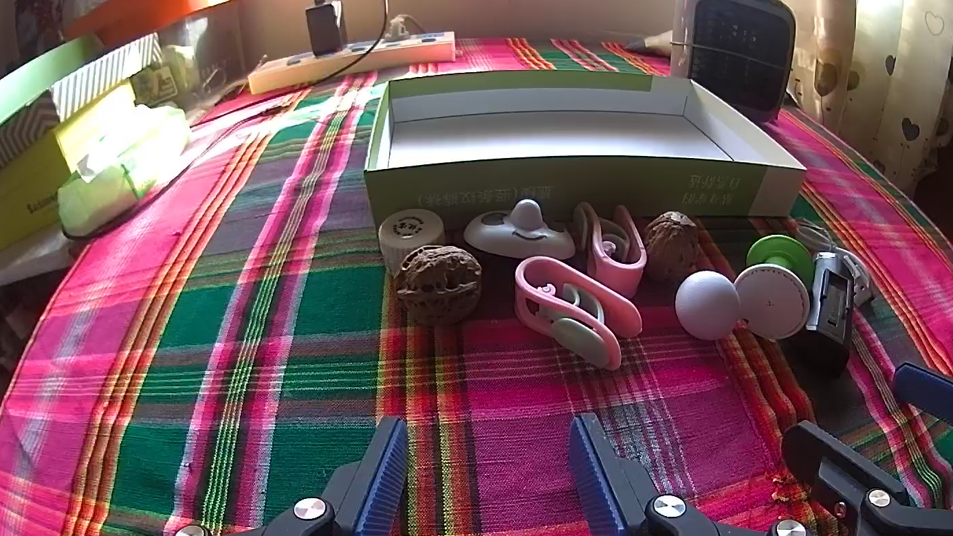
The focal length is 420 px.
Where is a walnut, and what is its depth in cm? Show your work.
Pixel: (436, 277)
Edges: (395, 285), (480, 285)
Span in the image = 480 - 395 = 85 px
Real span ≈ 3.0 cm
Distance = focal length · real span / span in the image = 420 · 3.0 / 85 = 14.8 cm
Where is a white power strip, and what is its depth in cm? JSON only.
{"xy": [421, 48], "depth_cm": 40.2}
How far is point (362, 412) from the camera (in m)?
0.134
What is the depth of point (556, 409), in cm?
13.3
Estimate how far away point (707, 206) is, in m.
0.198
